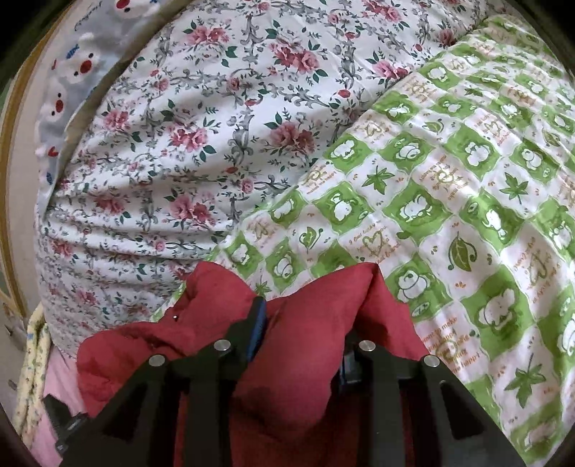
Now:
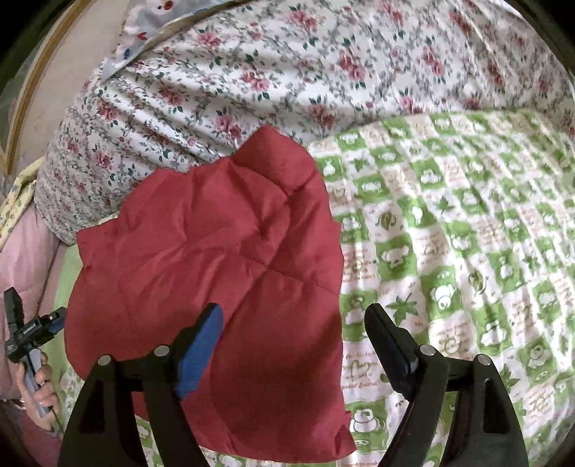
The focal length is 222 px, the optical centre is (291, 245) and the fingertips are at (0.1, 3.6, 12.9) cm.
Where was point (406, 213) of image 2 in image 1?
[483, 228]
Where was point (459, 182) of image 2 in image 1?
[508, 141]
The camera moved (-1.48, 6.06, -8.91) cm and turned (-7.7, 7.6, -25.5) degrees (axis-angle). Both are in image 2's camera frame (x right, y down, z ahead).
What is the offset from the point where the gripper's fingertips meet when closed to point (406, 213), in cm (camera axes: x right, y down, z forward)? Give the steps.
Match in image 1: (483, 228)
Lens distortion: too large to triangulate
Estimated depth ≈ 20.9 cm
Right of the camera ≈ 12.1 cm
Down from the camera ≈ -3.4 cm
Offset = (right, down, depth) - fingertips = (12.1, -3.4, 20.9) - (0.1, 3.6, 12.9) = (12.0, -7.0, 8.0) cm
If I closed now, would that point be between the fingertips? no
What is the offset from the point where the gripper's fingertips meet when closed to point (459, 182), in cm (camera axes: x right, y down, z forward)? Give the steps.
Match in image 1: (508, 141)
Lens distortion: too large to triangulate
Estimated depth ≈ 20.4 cm
Right of the camera ≈ 20.4 cm
Down from the camera ≈ -7.7 cm
Offset = (right, down, depth) - fingertips = (20.4, -7.7, 20.4) - (0.1, 3.6, 12.9) = (20.3, -11.3, 7.5) cm
If I closed now, would that point be between the fingertips? no
